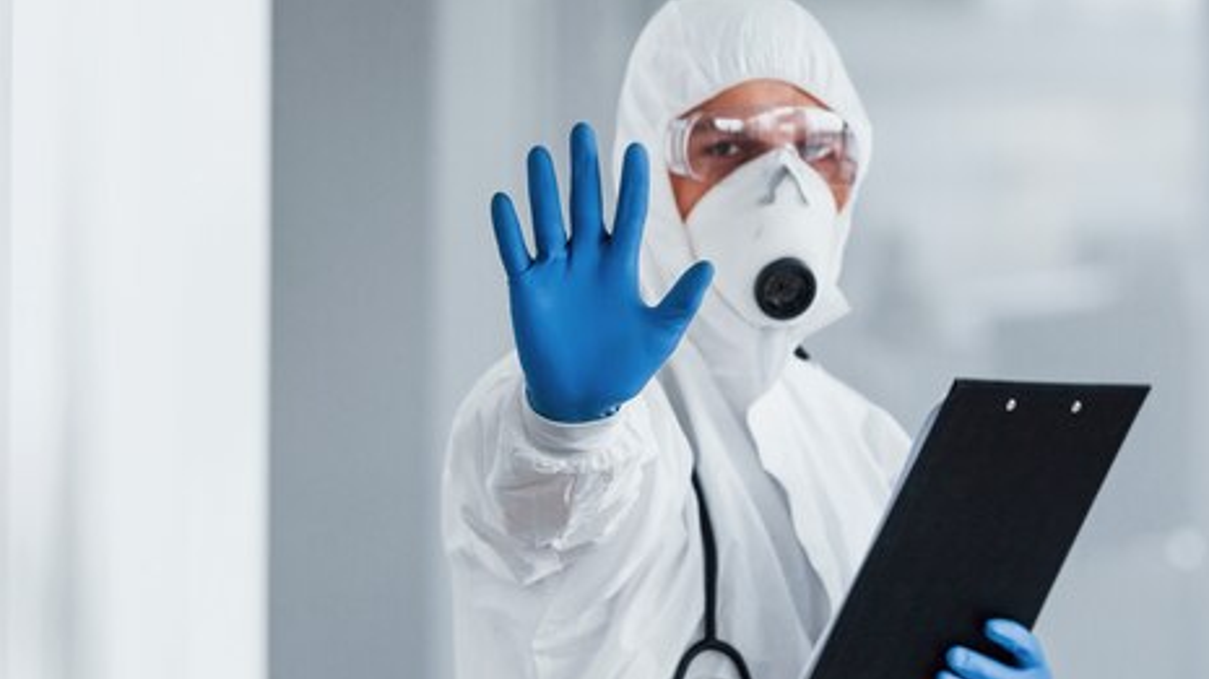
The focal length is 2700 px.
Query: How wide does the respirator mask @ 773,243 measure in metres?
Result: ~0.13 m
